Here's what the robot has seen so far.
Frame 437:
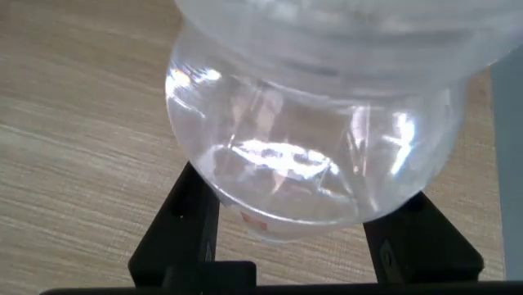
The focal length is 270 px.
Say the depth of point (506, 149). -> Somewhere near 0.259 m.
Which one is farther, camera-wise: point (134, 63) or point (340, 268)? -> The farther one is point (134, 63).
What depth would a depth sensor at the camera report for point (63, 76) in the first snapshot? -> 0.244 m.
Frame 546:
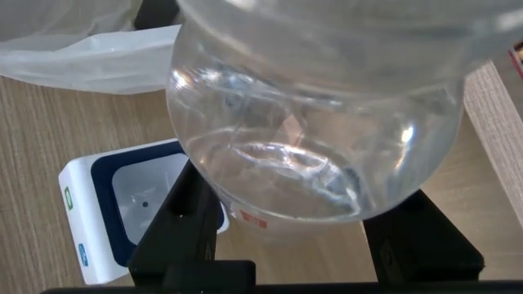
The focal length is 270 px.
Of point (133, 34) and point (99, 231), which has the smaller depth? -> That's point (99, 231).
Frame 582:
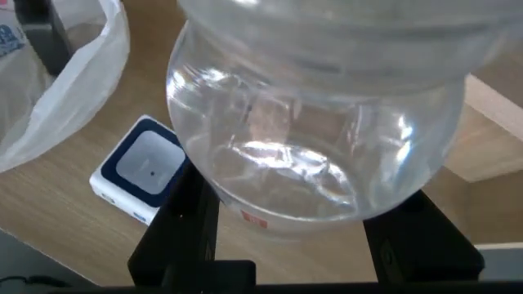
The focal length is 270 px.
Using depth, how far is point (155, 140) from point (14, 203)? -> Straight line: 0.180 m.
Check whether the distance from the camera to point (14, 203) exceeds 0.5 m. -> no
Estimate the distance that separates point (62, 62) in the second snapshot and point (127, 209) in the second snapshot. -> My estimate is 0.153 m.
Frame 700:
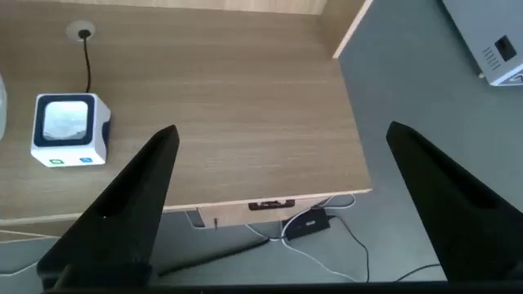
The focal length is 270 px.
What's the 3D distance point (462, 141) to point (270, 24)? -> Somewhere around 1.414 m.
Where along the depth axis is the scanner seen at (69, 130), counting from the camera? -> Looks like 0.441 m.
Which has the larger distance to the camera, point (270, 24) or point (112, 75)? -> My answer is point (270, 24).
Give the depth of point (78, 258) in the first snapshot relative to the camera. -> Looks like 0.197 m.
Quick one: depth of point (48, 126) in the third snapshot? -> About 0.353 m.
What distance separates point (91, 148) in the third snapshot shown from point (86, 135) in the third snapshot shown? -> approx 0.021 m
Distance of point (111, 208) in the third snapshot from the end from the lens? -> The camera is 0.232 m from point (111, 208) in the third snapshot from the end.
